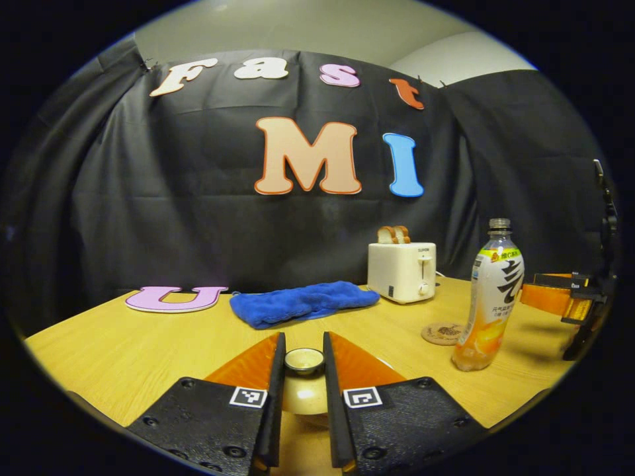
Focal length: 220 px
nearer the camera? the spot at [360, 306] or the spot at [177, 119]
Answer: spot at [360, 306]
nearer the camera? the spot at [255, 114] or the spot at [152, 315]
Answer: spot at [152, 315]
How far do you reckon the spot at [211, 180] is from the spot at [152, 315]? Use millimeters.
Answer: 518
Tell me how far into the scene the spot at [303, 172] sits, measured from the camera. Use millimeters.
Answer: 685
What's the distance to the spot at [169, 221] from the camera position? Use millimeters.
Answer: 606
